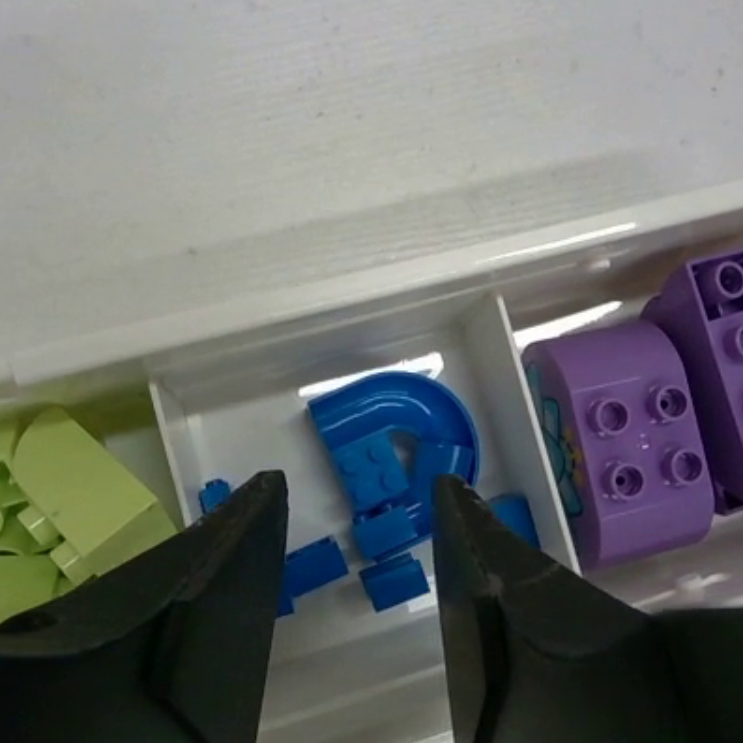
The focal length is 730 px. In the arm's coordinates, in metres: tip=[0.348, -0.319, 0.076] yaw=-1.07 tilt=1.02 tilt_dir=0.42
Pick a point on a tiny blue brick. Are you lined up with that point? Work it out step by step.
Tiny blue brick: at (395, 581)
Where the gripper would land, going straight down: (355, 491)
Offset right in the picture ≈ 0.011 m
Offset up in the picture ≈ -0.023 m
Picture right, in the arm's axes = (cos(yaw), sin(yaw)) = (cos(-1.07), sin(-1.07)) = (0.480, -0.877)
Picture up, in the arm's axes = (-sin(yaw), cos(yaw)) = (0.877, 0.480)
Move = offset right × picture right + offset up × picture up = 0.011 × (0.480, -0.877) + (-0.023) × (0.877, 0.480) = (-0.015, -0.021) m
Goal = tip + move = (0.348, -0.319) + (-0.015, -0.021) = (0.333, -0.340) m
Distance to move = √((-0.015)² + (-0.021)²) = 0.026 m
Lined up (within 0.02 m)? 0.026 ≥ 0.02, so no
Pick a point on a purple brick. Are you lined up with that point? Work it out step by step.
Purple brick: at (736, 319)
Where the gripper would land, going straight down: (355, 491)
Offset right in the picture ≈ 0.094 m
Offset up in the picture ≈ 0.042 m
Picture right, in the arm's axes = (cos(yaw), sin(yaw)) = (cos(-1.07), sin(-1.07)) = (0.480, -0.877)
Picture up, in the arm's axes = (-sin(yaw), cos(yaw)) = (0.877, 0.480)
Move = offset right × picture right + offset up × picture up = 0.094 × (0.480, -0.877) + 0.042 × (0.877, 0.480) = (0.082, -0.062) m
Goal = tip + move = (0.348, -0.319) + (0.082, -0.062) = (0.430, -0.381) m
Distance to move = √(0.082² + (-0.062)²) = 0.103 m
Lined up (within 0.02 m)? 0.103 ≥ 0.02, so no
